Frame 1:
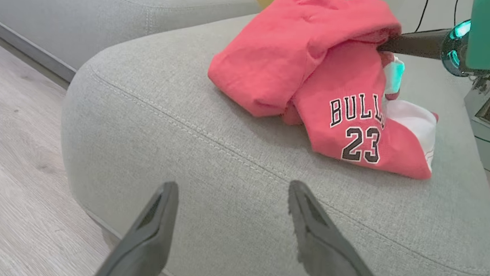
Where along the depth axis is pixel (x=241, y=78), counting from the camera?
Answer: About 0.284 meters.
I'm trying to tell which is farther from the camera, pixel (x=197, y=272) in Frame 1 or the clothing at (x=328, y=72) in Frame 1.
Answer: Pixel (x=197, y=272) in Frame 1.
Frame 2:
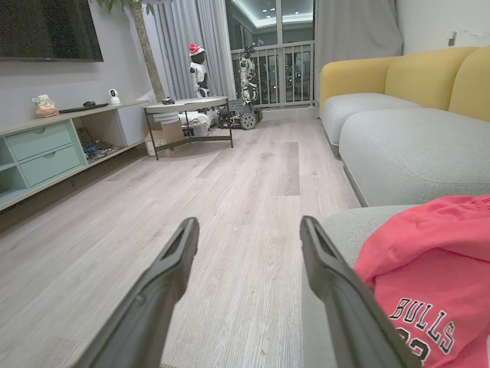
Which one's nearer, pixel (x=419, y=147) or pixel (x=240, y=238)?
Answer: Pixel (x=419, y=147).
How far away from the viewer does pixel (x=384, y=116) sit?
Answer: About 1.266 meters.
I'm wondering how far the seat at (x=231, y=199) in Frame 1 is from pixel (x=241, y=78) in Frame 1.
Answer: About 0.120 meters.
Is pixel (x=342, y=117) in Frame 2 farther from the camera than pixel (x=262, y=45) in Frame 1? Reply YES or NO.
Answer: YES.
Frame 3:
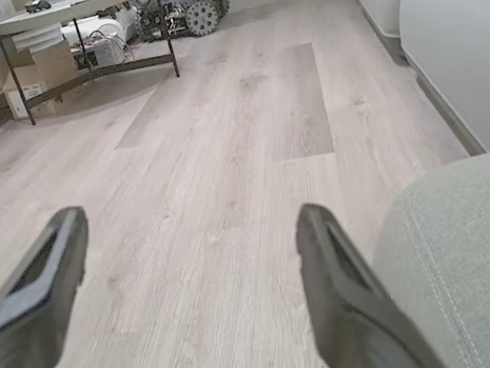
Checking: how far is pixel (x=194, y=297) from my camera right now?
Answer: About 0.990 meters.
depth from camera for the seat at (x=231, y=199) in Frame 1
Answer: About 0.273 meters.
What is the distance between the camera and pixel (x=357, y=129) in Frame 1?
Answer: About 0.247 meters.
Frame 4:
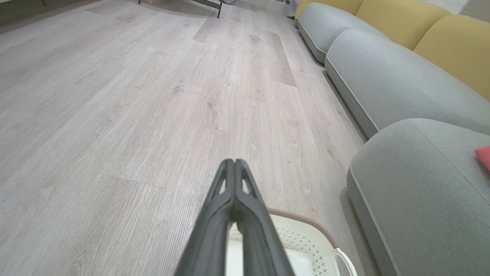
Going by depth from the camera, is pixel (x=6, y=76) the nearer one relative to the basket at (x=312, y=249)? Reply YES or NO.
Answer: NO.
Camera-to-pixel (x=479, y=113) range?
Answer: About 0.796 meters.
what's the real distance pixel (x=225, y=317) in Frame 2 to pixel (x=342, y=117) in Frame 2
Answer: About 1.456 meters.
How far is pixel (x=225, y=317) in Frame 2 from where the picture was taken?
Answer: About 0.720 meters.
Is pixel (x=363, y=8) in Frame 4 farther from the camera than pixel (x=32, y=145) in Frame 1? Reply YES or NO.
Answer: YES.
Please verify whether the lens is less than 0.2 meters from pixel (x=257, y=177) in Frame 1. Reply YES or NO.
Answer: NO.
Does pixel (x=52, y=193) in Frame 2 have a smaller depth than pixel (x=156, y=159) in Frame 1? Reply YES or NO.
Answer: NO.
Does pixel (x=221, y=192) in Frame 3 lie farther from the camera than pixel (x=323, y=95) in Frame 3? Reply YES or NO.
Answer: NO.
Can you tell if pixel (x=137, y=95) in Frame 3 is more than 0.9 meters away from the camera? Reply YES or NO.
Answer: YES.
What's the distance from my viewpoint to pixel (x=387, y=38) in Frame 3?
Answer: About 1.860 meters.
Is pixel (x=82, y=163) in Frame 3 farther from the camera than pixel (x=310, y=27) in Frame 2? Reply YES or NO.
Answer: NO.
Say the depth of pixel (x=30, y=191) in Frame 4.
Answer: About 0.492 meters.
